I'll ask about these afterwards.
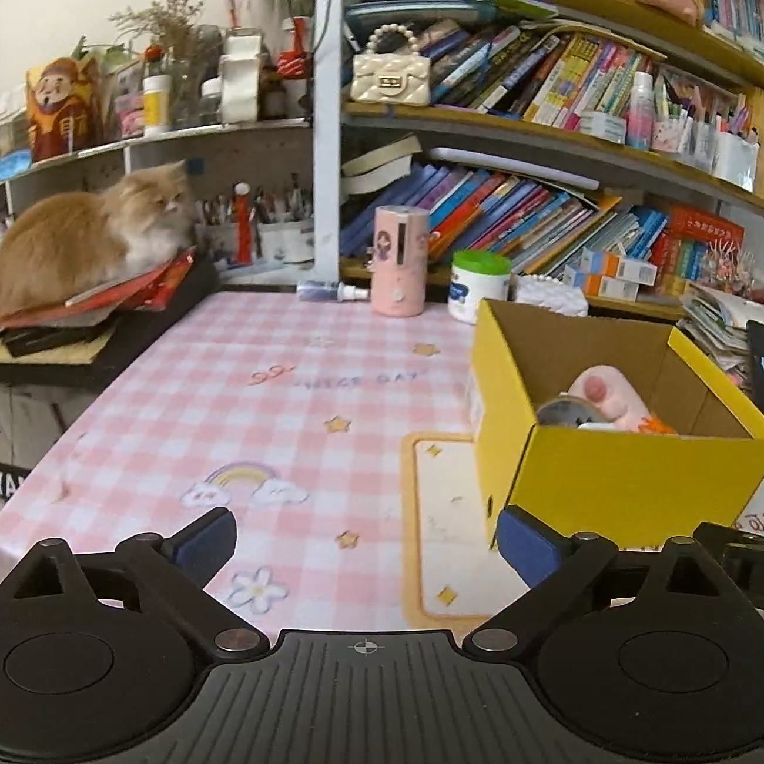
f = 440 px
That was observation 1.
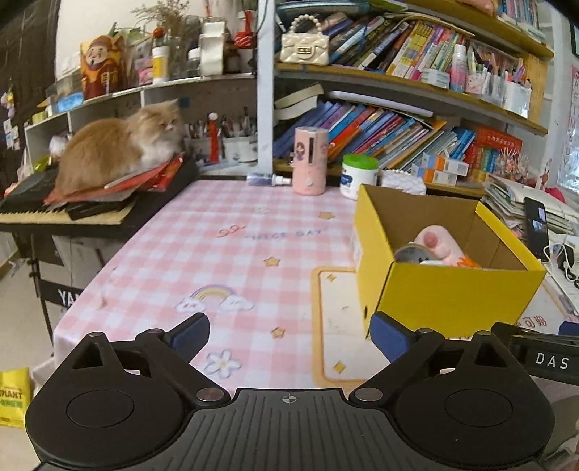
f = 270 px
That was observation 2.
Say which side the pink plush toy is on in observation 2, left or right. right
